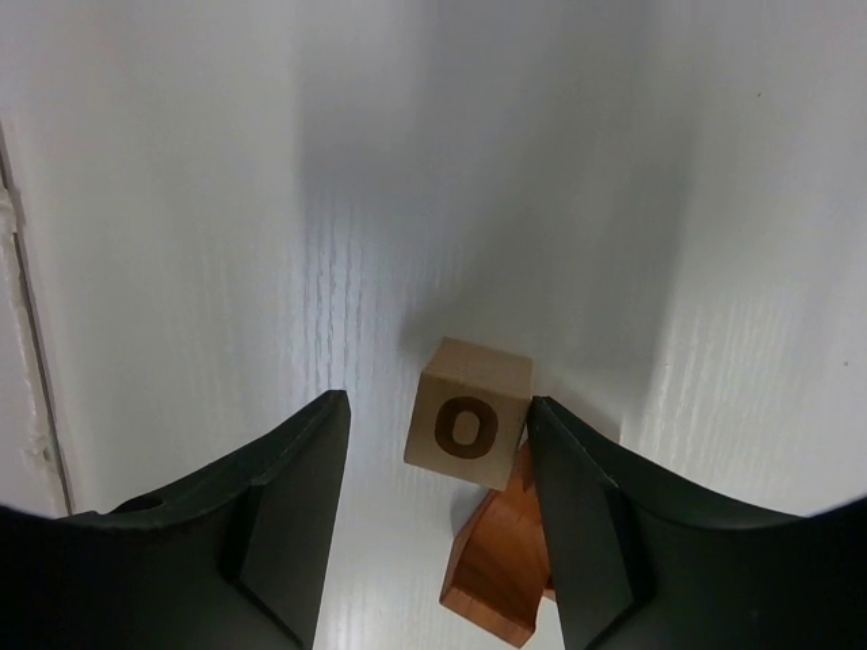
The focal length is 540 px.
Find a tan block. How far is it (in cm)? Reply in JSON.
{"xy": [474, 393], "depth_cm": 14.2}
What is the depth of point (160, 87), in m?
0.16
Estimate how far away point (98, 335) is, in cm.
18.9
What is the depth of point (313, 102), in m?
0.15
